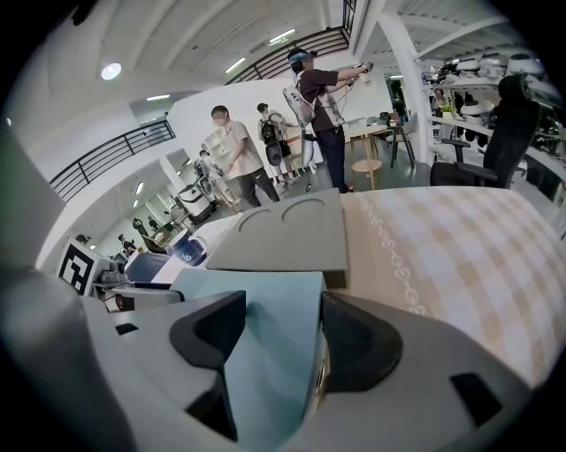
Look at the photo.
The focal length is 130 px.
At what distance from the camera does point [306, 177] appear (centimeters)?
267.9 cm
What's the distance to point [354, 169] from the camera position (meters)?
1.491 m
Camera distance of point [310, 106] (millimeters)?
966 mm
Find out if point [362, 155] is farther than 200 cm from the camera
Yes
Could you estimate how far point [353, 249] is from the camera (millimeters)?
190 mm
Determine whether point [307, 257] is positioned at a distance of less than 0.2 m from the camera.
Yes
